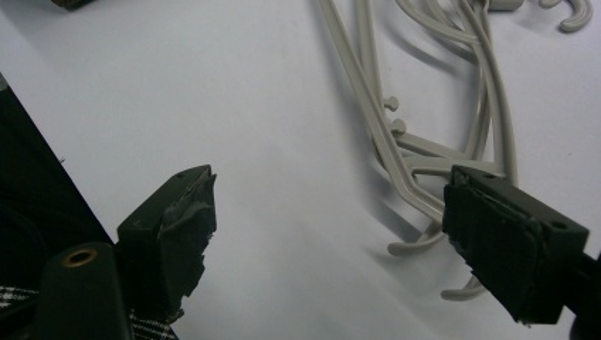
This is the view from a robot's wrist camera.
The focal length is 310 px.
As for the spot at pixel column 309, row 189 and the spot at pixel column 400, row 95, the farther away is the spot at pixel column 400, row 95.
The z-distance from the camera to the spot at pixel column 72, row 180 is 20 centimeters.
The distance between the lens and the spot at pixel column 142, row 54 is 25 centimeters.
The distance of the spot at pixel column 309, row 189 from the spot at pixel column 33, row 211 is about 25 centimeters.
